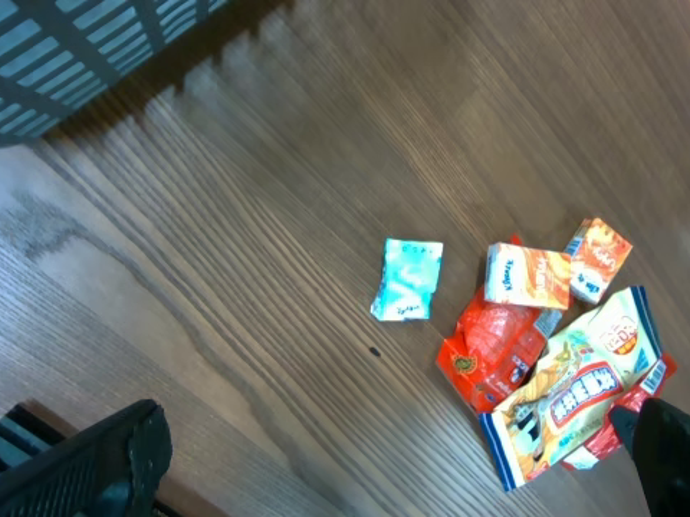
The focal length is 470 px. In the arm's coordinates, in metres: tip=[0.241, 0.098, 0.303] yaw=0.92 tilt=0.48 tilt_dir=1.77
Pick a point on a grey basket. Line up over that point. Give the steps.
Grey basket: at (35, 52)
Where the gripper would land: (279, 263)
Error right in the image ≈ -0.115 m
Error up in the image ≈ 0.113 m
Image right, in the arm's axes = (cos(yaw), sin(yaw)) = (cos(0.92), sin(0.92)) = (0.606, 0.796)
Image up, in the arm's axes = (-sin(yaw), cos(yaw)) = (-0.796, 0.606)
Move = error right × image right + error up × image up = -0.115 × (0.606, 0.796) + 0.113 × (-0.796, 0.606) = (-0.160, -0.023) m
Goal = tip + move = (0.241, 0.098) + (-0.160, -0.023) = (0.081, 0.075) m
Length of the move = √((-0.160)² + (-0.023)²) = 0.162 m
Already lined up (within 0.02 m)? 0.162 ≥ 0.02, so no
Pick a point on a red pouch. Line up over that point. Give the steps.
Red pouch: at (495, 345)
Where the gripper would land: (279, 263)
Error right in the image ≈ 0.189 m
Error up in the image ≈ -0.078 m
Image right, in the arm's axes = (cos(yaw), sin(yaw)) = (cos(0.92), sin(0.92)) = (0.606, 0.796)
Image up, in the arm's axes = (-sin(yaw), cos(yaw)) = (-0.796, 0.606)
Move = error right × image right + error up × image up = 0.189 × (0.606, 0.796) + (-0.078) × (-0.796, 0.606) = (0.177, 0.103) m
Goal = tip + move = (0.241, 0.098) + (0.177, 0.103) = (0.418, 0.201) m
Length of the move = √(0.177² + 0.103²) = 0.205 m
Already lined up (within 0.02 m)? 0.205 ≥ 0.02, so no
